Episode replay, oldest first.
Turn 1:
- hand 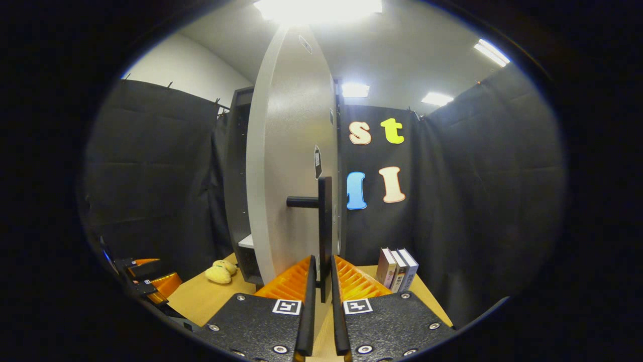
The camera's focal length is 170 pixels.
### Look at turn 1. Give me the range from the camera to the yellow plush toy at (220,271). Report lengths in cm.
18.8 cm

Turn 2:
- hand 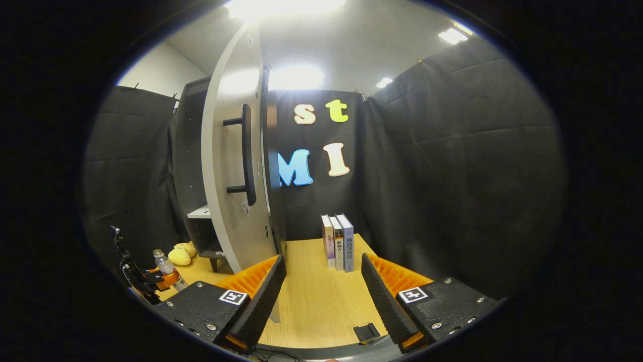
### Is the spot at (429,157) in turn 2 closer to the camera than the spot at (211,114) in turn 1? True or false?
True

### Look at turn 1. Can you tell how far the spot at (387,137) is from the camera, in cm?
40.1 cm

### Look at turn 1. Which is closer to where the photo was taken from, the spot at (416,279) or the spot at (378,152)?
The spot at (416,279)

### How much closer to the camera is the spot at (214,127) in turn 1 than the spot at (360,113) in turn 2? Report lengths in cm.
9.7 cm

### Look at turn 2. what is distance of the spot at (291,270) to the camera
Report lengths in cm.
22.3 cm

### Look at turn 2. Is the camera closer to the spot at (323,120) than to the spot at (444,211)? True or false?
False

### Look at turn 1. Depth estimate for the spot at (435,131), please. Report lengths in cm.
30.8 cm

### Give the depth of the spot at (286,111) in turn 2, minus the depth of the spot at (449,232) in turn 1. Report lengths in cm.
16.2 cm

